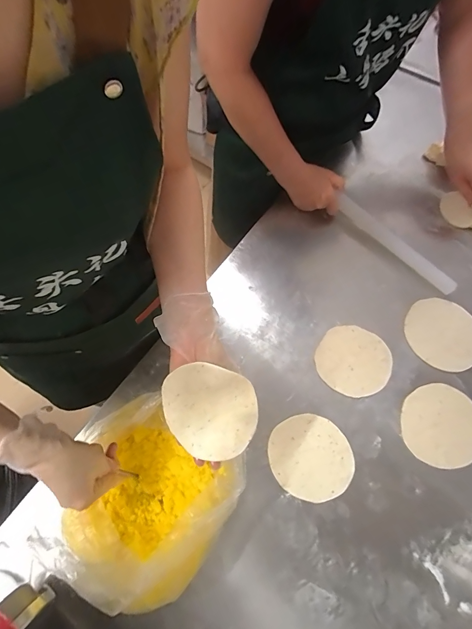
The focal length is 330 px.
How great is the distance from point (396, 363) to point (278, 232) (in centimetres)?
32.9

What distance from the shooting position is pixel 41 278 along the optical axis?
28.9 cm

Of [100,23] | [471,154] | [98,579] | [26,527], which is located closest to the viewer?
[100,23]

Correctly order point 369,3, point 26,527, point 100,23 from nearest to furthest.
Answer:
point 100,23 → point 369,3 → point 26,527

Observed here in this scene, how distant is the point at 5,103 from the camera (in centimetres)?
18.9

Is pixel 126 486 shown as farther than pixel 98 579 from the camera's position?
Yes

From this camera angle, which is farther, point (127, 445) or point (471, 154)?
point (471, 154)

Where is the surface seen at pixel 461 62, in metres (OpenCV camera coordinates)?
(0.386, -0.431, 0.589)

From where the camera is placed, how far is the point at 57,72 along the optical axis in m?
0.19

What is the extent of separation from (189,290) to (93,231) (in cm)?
13.2

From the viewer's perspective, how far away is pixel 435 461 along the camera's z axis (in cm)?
51.5

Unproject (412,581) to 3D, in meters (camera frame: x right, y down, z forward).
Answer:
(0.239, 0.364, 0.462)

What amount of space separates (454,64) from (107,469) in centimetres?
85.3

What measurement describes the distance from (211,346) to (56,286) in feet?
0.58

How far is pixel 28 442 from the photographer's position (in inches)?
13.23

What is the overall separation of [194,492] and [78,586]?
0.16 m

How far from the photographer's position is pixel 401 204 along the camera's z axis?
72.1cm

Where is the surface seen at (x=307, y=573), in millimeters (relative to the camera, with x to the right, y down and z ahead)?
(98, 359, 463)

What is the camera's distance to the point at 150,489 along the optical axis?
463 millimetres

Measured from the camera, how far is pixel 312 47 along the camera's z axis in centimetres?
47.9

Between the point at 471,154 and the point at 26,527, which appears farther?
the point at 471,154

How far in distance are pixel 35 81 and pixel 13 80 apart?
1.1 centimetres

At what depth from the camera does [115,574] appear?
38.2 cm
